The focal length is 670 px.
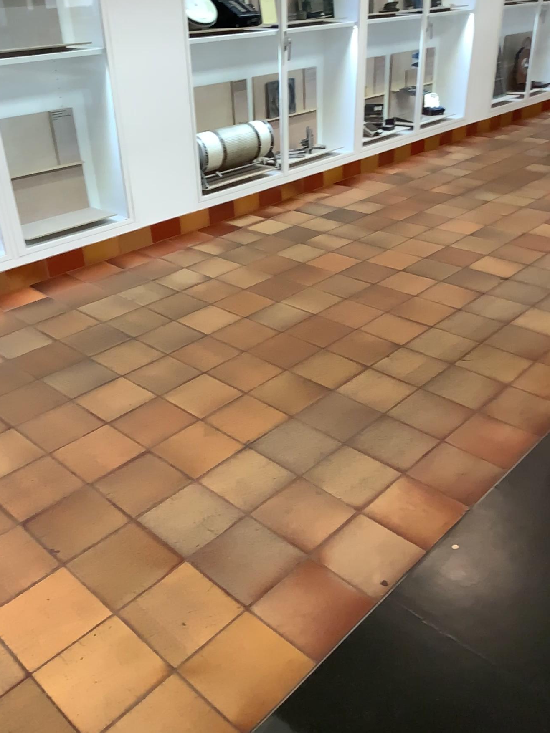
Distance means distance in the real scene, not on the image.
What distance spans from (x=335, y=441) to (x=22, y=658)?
48.5 inches

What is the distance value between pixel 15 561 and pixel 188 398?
0.96m

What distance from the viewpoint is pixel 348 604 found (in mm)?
1788

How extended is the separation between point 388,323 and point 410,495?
4.07ft

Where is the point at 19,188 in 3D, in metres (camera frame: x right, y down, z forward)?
(-1.53, -1.06, 3.94)

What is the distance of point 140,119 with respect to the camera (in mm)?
3969

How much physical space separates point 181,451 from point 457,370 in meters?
1.23

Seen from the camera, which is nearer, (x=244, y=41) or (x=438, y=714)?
(x=438, y=714)

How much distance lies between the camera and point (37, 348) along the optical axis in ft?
10.2

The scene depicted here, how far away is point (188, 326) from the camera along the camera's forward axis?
325 cm

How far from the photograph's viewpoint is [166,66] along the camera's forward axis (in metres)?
4.02

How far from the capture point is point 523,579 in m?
1.85

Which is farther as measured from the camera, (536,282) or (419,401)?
(536,282)

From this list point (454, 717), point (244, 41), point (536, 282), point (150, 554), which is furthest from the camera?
point (244, 41)

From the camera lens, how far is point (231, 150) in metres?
4.72

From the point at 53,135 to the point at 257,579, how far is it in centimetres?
323

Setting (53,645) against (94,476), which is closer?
(53,645)

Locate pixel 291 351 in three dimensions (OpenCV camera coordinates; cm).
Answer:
(7, -7, 301)

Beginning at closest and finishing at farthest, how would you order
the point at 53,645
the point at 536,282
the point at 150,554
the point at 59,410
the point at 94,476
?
the point at 53,645
the point at 150,554
the point at 94,476
the point at 59,410
the point at 536,282

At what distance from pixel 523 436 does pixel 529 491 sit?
318 mm

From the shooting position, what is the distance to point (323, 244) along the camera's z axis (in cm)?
424

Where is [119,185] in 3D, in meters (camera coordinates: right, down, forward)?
(-0.95, -1.10, 4.03)

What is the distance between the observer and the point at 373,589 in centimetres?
183
